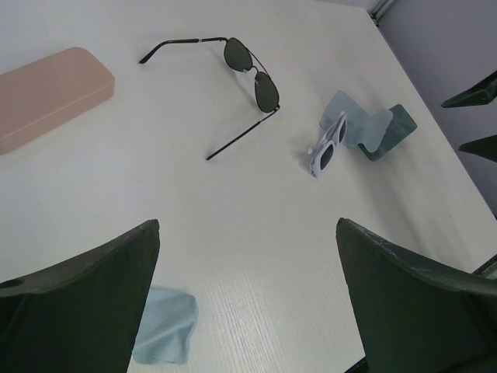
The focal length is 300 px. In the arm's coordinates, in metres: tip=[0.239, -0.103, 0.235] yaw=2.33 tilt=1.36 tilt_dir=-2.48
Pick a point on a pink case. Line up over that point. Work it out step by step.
Pink case: at (43, 93)
Going straight down, the gripper lands at: (169, 288)
Offset right in the picture: about -0.165 m
Offset up in the picture: about 0.192 m
Picture right, in the arm's axes = (cos(yaw), sin(yaw)) = (cos(2.33), sin(2.33)) = (-0.688, 0.725)
Picture up, in the arm's axes = (-sin(yaw), cos(yaw)) = (-0.725, -0.688)
Move = offset right * picture right + offset up * picture up = -0.165 * (-0.688, 0.725) + 0.192 * (-0.725, -0.688) = (-0.026, -0.252) m
Target = tip + move = (0.239, -0.103) + (-0.026, -0.252) = (0.213, -0.355) m
Length of the move = sqrt((-0.026)^2 + (-0.252)^2) = 0.253 m
Lined up before moving (within 0.02 m)? 0.253 >= 0.02, so no
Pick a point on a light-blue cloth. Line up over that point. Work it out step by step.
Light-blue cloth: at (168, 322)
Going straight down, the gripper lands at: (169, 288)
Offset right in the picture: about 0.001 m
Offset up in the picture: about -0.035 m
Picture right, in the arm's axes = (cos(yaw), sin(yaw)) = (cos(2.33), sin(2.33)) = (-0.688, 0.725)
Picture up, in the arm's axes = (-sin(yaw), cos(yaw)) = (-0.725, -0.688)
Move = offset right * picture right + offset up * picture up = 0.001 * (-0.688, 0.725) + (-0.035) * (-0.725, -0.688) = (0.025, 0.025) m
Target = tip + move = (0.239, -0.103) + (0.025, 0.025) = (0.264, -0.078) m
Length of the move = sqrt(0.025^2 + 0.025^2) = 0.035 m
Lined up before moving (within 0.02 m)? 0.035 >= 0.02, so no
